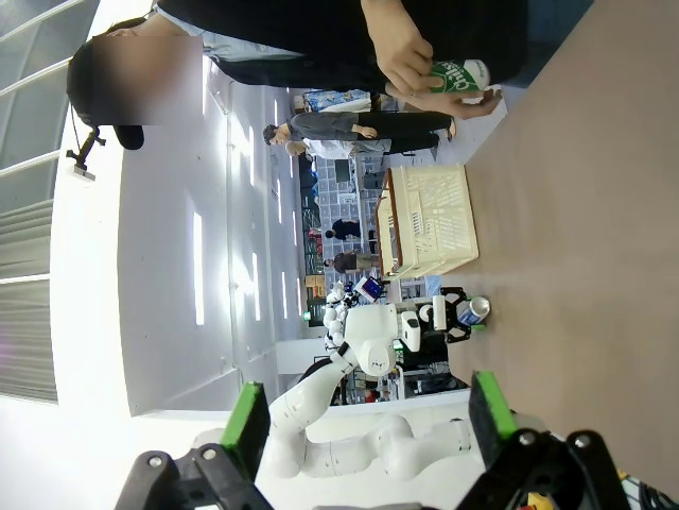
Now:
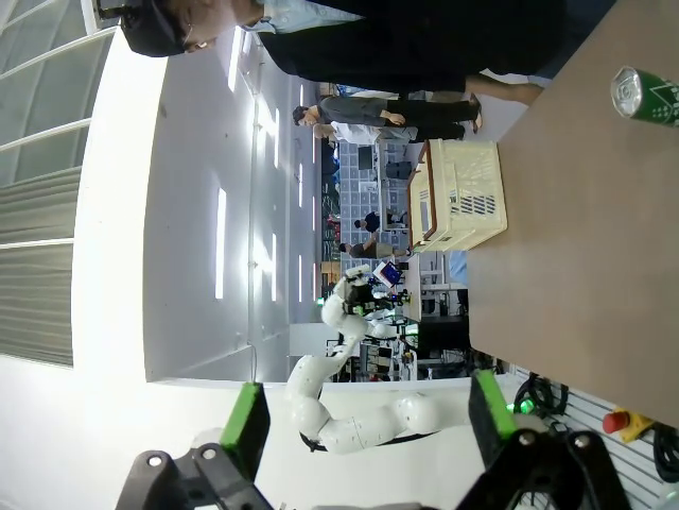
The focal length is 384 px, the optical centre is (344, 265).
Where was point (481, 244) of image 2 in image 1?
[454, 270]
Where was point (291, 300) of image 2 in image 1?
[276, 317]
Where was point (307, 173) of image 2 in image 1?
[285, 189]
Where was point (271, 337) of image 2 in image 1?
[257, 357]
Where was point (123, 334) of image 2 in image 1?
[104, 369]
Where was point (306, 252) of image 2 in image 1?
[288, 268]
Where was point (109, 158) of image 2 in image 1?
[79, 191]
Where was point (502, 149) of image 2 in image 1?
[470, 172]
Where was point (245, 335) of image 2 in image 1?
[230, 358]
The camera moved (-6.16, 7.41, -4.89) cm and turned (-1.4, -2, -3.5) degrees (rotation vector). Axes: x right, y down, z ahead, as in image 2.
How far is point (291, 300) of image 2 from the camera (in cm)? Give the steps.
In image 1: (276, 317)
Lens distortion: small
Without the rotation = (276, 317) rotated by (1.4, 2, 3.5) degrees = (287, 303)
Disparity in x = 287 - 291 = -4 px, too small to triangulate
Depth ≈ 577.2 cm
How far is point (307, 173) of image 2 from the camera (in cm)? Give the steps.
In image 1: (285, 189)
Lens distortion: small
Without the rotation = (285, 189) rotated by (1.4, 2, 3.5) degrees = (303, 177)
Disparity in x = 303 - 307 = -4 px, too small to triangulate
Depth ≈ 673.6 cm
